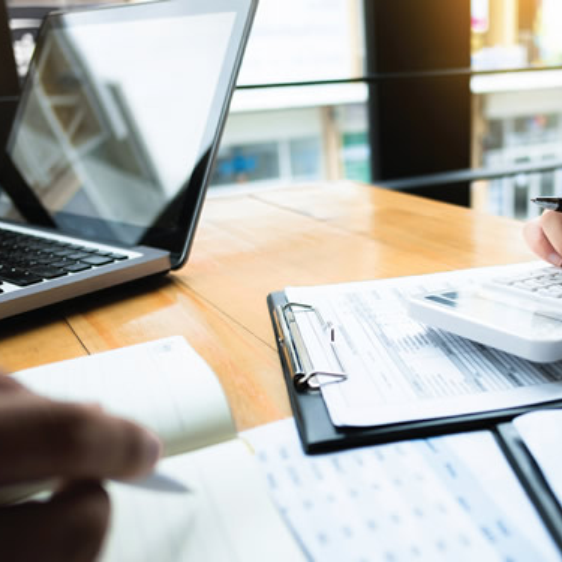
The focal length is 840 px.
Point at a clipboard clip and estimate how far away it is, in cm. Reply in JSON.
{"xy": [303, 352], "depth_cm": 51.3}
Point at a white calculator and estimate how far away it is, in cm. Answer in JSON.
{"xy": [555, 310], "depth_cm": 53.4}
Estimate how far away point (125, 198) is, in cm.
74.9
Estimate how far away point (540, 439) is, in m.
0.422
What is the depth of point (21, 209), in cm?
85.8
